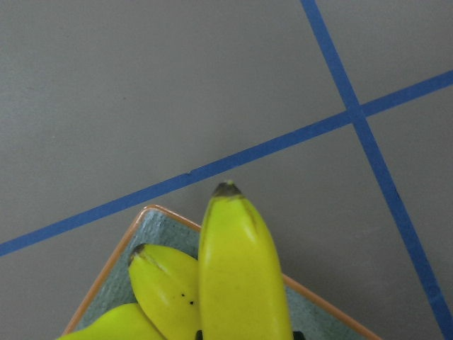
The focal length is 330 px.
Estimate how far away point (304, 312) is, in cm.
18.5
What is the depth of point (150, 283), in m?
0.170
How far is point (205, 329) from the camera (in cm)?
13.2
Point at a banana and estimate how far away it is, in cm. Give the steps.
Location: (243, 297)
Edge pixels: (199, 263), (278, 259)
Size in the image = √((278 − 199)² + (263 − 259)²) = 79 px
Actual size ≈ 3.3 cm
Distance = focal length × actual size ÷ size in the image = 330 × 3.3 ÷ 79 = 13.8 cm
